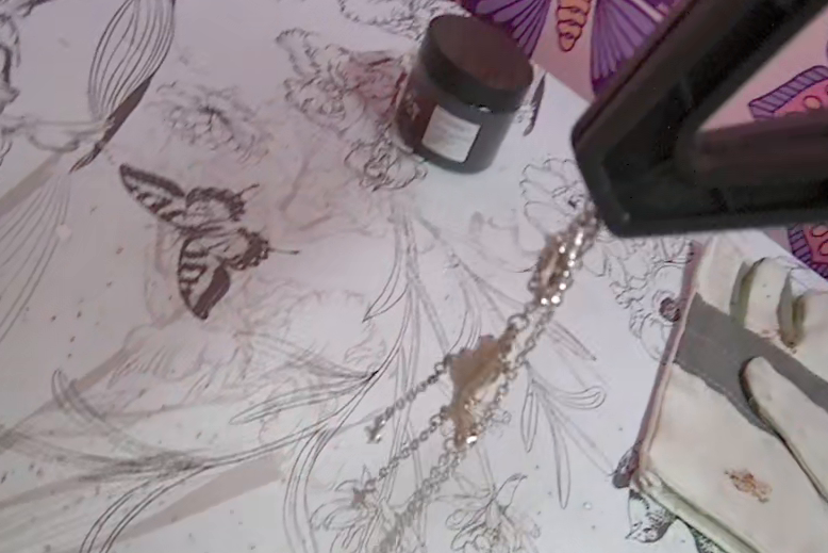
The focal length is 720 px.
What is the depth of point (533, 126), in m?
0.528
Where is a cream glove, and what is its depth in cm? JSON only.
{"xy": [766, 401], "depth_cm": 42.5}
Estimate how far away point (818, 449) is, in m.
0.420
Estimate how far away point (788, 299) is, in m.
0.503
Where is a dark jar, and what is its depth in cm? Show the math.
Position in the image: (466, 99)
Endpoints: (410, 67), (514, 119)
Size in the image = sqrt((514 - 410)^2 + (119 - 67)^2) = 116 px
Real size: about 6.8 cm
Distance from the camera = focal length * real size / size in the image = 720 * 6.8 / 116 = 42.2 cm
